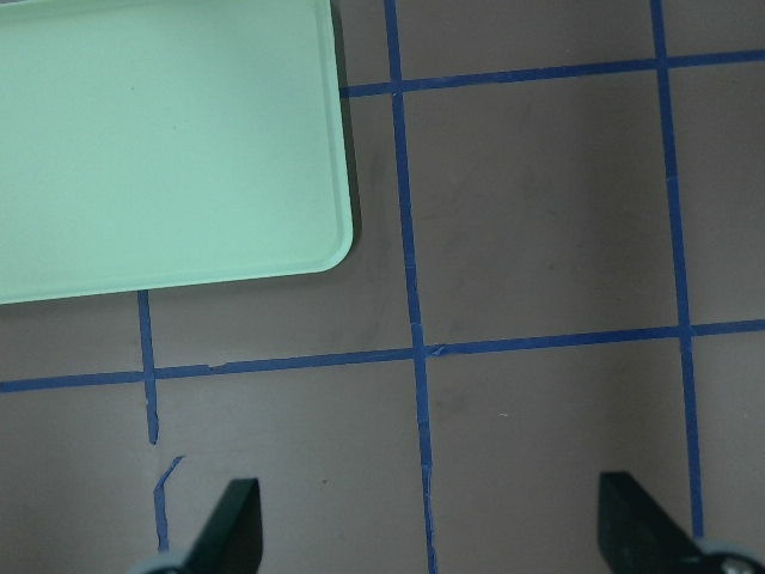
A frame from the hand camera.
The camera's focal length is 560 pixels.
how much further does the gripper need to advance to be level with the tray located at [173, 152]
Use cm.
roughly 34.7 cm
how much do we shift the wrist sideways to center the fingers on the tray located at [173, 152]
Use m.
left 0.202 m
